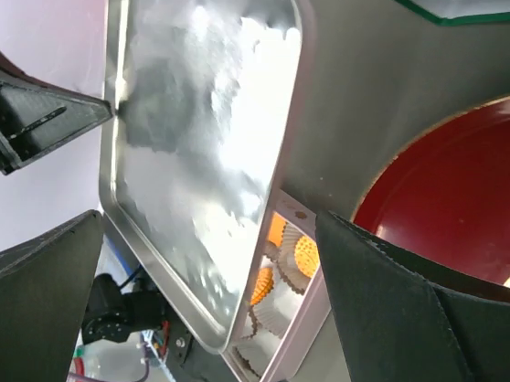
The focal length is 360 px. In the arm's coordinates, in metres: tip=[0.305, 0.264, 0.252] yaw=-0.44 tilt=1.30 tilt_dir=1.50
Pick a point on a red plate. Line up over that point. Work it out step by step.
Red plate: at (438, 202)
Where the gripper would land: (248, 220)
Offset right in the image ≈ 0.008 m
Offset up in the image ≈ 0.028 m
Image right, in the arm's axes = (cos(yaw), sin(yaw)) = (cos(-0.44), sin(-0.44)) = (0.905, -0.426)
Image up, in the arm's axes = (-sin(yaw), cos(yaw)) = (0.426, 0.905)
Move = offset right * image right + offset up * image up = 0.008 * (0.905, -0.426) + 0.028 * (0.426, 0.905) = (0.019, 0.022) m
Target = tip + move = (0.305, 0.264) + (0.019, 0.022) = (0.324, 0.286) m
Length of the move = sqrt(0.019^2 + 0.022^2) = 0.029 m
Lined up before the move (within 0.02 m)? 0.029 >= 0.02, so no
